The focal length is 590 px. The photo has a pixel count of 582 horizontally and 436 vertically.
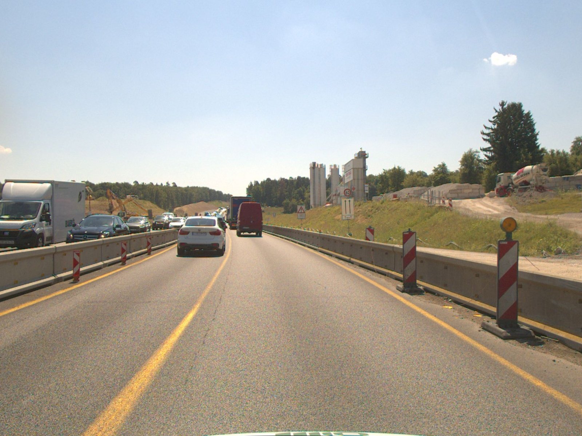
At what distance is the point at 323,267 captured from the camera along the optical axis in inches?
698

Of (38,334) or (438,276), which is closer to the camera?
(38,334)

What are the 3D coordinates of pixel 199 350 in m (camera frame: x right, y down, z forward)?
(-1.06, 1.47, 6.81)

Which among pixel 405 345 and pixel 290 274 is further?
pixel 290 274

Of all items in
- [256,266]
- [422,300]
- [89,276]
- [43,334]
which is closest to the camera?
[43,334]

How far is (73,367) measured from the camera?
599 cm

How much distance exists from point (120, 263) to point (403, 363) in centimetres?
1463

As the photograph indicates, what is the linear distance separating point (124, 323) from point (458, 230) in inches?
1355

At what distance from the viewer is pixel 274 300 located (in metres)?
10.9

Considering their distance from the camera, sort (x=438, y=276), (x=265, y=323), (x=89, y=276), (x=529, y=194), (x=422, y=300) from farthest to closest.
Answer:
(x=529, y=194)
(x=89, y=276)
(x=438, y=276)
(x=422, y=300)
(x=265, y=323)

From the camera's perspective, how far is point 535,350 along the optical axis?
6.88m

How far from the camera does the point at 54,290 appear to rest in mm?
12137

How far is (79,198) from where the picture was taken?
29.1 metres

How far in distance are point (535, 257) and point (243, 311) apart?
18188 mm

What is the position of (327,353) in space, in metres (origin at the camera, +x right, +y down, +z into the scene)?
(0.42, 1.46, 6.64)

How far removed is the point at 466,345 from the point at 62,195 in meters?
23.1

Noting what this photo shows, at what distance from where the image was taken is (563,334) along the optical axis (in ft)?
23.8

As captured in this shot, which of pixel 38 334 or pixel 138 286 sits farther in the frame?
pixel 138 286

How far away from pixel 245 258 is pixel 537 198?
1874 inches

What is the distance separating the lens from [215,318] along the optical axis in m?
8.94

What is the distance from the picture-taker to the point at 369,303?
414 inches

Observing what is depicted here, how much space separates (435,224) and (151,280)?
35357 mm

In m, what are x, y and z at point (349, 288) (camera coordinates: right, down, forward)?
(1.27, 1.46, 12.73)
